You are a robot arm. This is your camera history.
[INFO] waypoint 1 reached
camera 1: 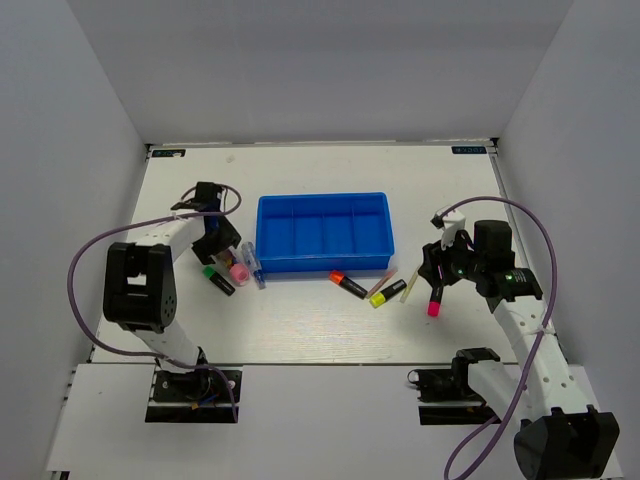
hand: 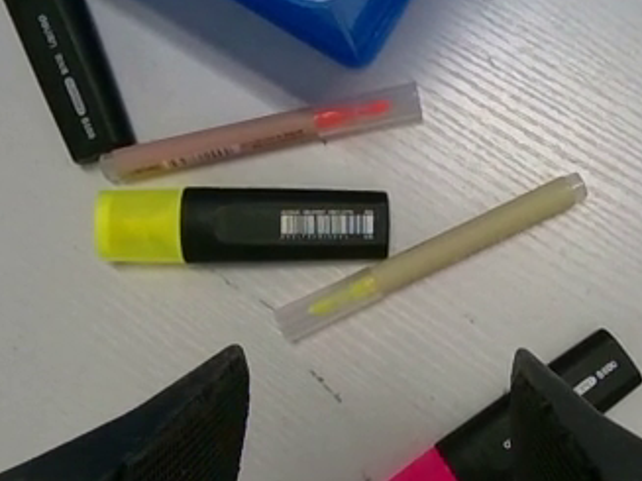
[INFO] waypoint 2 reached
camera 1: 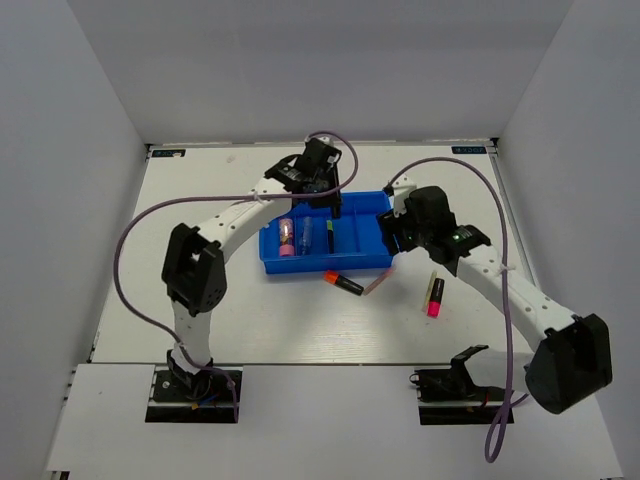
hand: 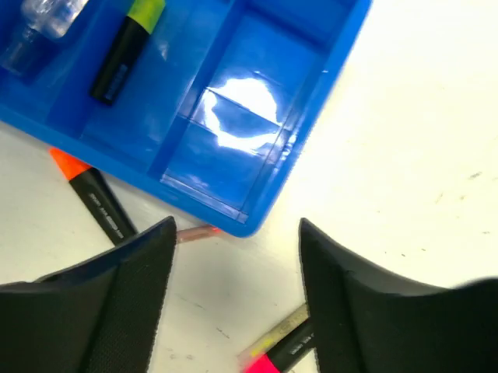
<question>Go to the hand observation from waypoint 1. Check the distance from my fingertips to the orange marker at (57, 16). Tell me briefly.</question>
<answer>My estimate: 0.206 metres.</answer>
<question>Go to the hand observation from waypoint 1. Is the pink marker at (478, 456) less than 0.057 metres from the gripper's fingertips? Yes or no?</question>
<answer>no</answer>
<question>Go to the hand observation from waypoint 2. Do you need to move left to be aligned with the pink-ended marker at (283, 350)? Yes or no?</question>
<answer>no</answer>
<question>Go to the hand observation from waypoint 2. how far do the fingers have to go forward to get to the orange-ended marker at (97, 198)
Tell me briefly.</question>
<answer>Something like 0.083 metres.</answer>
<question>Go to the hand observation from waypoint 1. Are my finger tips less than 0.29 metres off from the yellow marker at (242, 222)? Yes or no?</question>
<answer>yes</answer>
